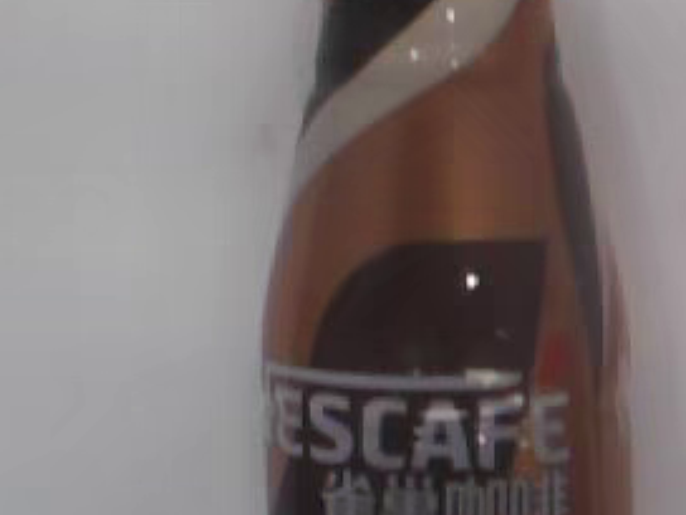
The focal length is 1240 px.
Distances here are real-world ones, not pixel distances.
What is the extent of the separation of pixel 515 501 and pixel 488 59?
6.3 cm

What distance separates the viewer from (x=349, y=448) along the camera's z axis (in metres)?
0.175

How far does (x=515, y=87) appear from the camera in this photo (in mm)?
179

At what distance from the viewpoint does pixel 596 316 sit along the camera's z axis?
0.181m

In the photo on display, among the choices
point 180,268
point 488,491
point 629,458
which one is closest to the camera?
point 488,491

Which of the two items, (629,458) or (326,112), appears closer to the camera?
(326,112)

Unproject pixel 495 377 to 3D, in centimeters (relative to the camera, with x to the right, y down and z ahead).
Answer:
(2.1, 1.7, 17.0)

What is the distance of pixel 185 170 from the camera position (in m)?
0.234

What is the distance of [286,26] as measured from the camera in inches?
8.98

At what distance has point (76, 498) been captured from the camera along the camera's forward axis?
0.246m

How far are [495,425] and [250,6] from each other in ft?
0.320

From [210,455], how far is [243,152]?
0.058 meters

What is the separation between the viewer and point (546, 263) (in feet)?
0.571

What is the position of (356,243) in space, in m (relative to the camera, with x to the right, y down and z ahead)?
(0.002, -0.002, 0.177)

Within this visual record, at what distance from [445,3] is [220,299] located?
82 millimetres

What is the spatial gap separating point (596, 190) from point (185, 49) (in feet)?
0.259

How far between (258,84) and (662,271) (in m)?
0.081

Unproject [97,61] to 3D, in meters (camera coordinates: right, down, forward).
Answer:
(-0.045, -0.036, 0.235)

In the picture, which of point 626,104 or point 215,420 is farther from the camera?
point 215,420

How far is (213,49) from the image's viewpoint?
23.1 cm

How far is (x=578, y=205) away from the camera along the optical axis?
184mm

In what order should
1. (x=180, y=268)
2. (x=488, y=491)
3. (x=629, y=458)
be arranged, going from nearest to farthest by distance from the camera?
(x=488, y=491)
(x=629, y=458)
(x=180, y=268)

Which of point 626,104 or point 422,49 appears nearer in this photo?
point 422,49
